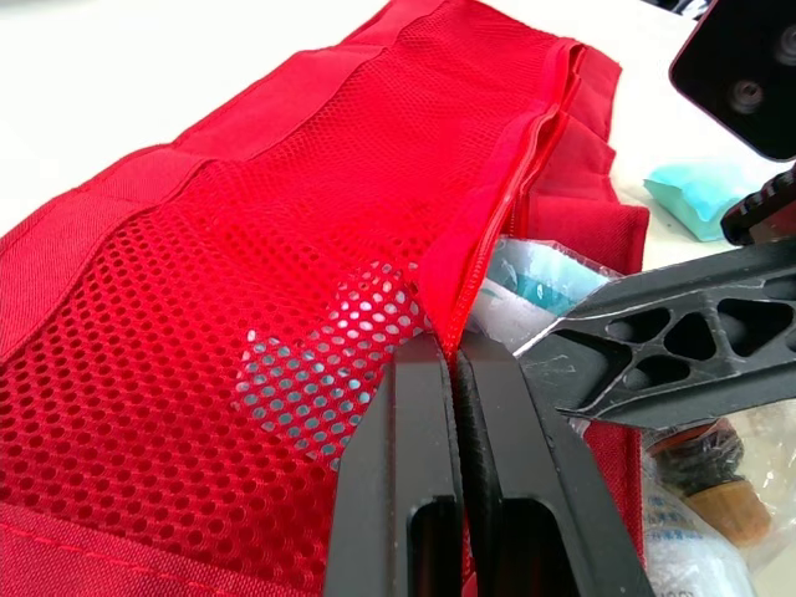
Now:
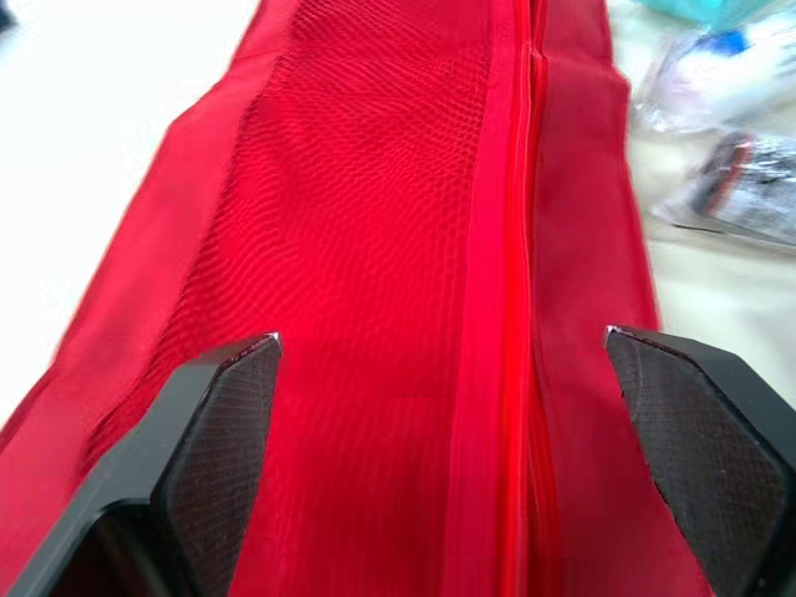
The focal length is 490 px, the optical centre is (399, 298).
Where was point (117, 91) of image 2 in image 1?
[149, 79]
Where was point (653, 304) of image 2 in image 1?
hidden
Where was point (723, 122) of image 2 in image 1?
hidden
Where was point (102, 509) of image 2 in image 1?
on the gripper
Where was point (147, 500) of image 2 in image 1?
on the gripper
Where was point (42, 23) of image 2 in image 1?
out of view
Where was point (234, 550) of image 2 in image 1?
on the gripper
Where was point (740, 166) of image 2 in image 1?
hidden
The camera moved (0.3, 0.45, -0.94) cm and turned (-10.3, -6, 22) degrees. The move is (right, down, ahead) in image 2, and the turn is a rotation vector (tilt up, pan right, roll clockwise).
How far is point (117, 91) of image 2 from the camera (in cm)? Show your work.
In image 1: (149, 79)
Lens distortion: small
With the camera's turn undone = (149, 79) rotated by (10.3, 6, -22) degrees = (112, 90)
Parallax in x = 112 - 117 = -5 px, too small to triangulate
Depth ≈ 23.6 cm
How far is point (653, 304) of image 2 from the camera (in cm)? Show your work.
In image 1: hidden, so can't triangulate
Depth ≈ 14.1 cm
